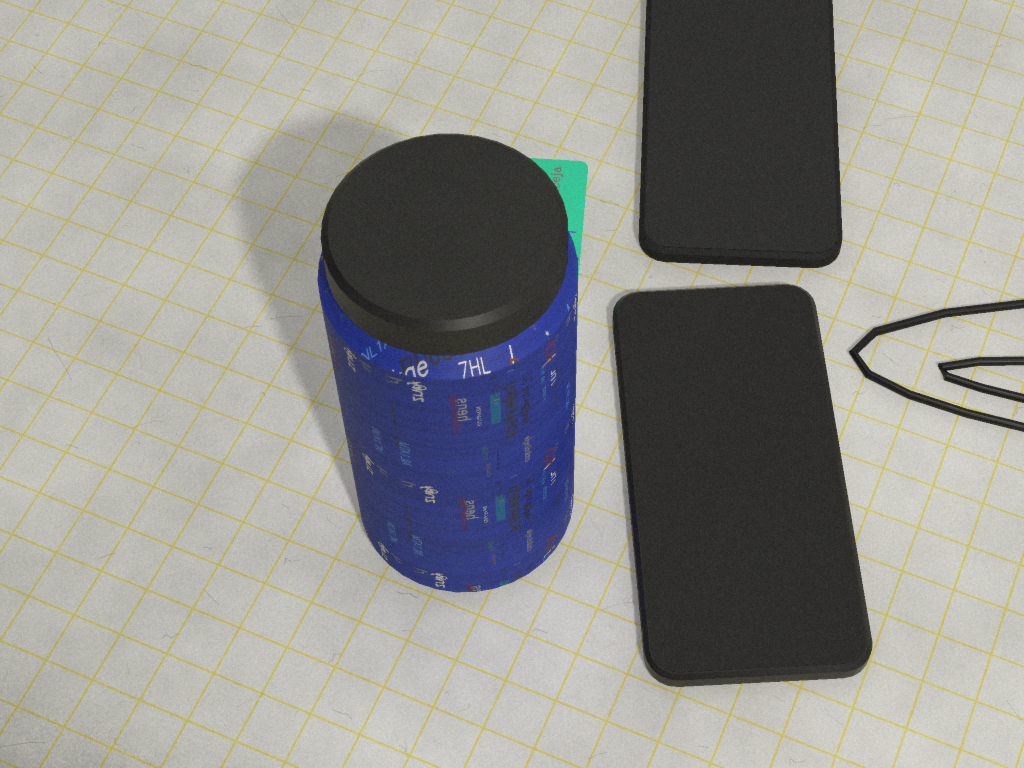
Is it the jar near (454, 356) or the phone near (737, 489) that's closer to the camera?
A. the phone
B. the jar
B
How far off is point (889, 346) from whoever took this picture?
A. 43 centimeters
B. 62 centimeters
B
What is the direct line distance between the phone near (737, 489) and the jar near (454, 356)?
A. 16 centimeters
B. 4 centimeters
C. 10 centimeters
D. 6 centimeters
A
